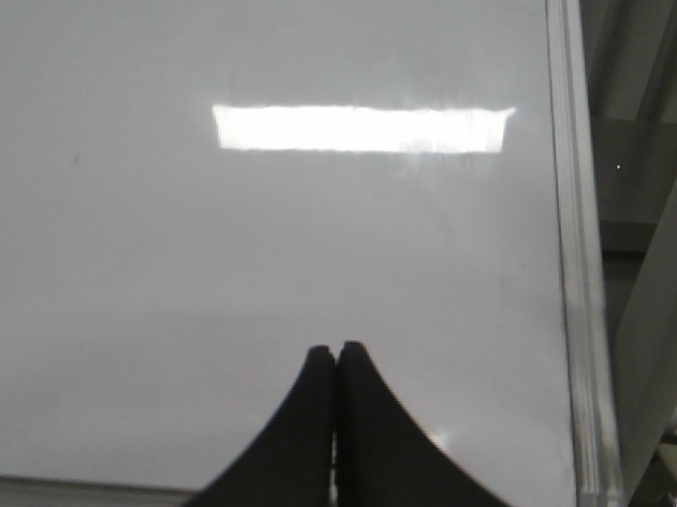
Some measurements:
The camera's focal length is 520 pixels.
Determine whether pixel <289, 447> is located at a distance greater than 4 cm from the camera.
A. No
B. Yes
B
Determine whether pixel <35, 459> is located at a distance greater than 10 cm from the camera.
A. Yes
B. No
A
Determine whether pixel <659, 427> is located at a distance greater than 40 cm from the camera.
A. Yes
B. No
B
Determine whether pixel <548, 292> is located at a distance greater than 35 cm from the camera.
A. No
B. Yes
A
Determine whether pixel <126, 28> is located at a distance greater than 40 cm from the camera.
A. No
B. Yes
A
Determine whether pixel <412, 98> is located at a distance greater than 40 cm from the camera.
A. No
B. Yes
A
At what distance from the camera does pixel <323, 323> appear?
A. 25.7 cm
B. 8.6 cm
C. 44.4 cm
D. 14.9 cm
A
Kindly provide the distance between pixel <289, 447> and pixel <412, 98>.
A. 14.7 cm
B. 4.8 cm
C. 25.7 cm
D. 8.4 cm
C
